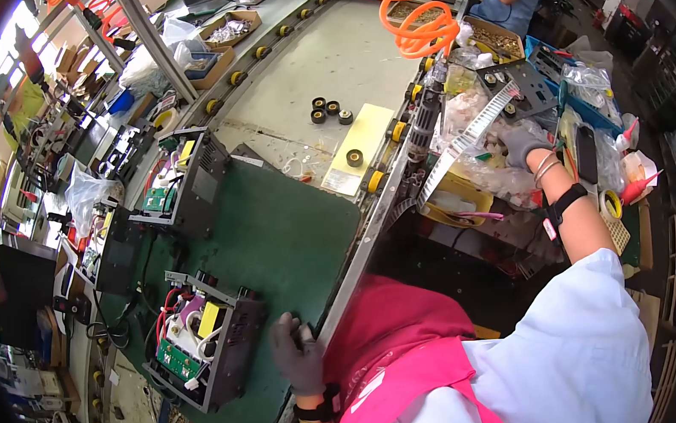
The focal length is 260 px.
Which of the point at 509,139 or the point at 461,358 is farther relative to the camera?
the point at 509,139

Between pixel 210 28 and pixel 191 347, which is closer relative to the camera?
pixel 191 347

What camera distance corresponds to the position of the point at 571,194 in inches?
10.30

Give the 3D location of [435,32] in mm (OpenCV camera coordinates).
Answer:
(104, -202, 227)

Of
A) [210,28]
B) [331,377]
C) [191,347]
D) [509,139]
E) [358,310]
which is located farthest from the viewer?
[210,28]

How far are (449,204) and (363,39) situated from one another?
634 mm

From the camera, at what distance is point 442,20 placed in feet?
0.81

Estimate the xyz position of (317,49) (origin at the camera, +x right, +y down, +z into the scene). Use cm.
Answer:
(-8.4, -57.0, 79.7)

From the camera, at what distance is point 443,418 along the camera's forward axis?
173 mm

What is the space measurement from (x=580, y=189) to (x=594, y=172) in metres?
0.32

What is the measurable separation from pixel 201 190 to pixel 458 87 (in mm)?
595

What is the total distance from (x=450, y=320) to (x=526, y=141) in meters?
0.37

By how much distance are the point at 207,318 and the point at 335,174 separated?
407mm

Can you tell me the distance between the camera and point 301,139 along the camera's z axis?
654 millimetres

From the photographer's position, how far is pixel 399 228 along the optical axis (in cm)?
106.2

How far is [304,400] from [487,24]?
111.9 centimetres

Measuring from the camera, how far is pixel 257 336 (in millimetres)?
410

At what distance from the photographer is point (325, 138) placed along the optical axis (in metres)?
0.64

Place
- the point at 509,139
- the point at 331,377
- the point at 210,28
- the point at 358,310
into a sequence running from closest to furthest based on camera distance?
the point at 509,139 < the point at 331,377 < the point at 358,310 < the point at 210,28

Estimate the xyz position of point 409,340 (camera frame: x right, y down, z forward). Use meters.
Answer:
(0.124, 0.231, 0.416)

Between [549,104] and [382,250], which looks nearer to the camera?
[549,104]

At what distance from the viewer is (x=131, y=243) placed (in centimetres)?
47.1

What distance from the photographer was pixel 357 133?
63.2 centimetres
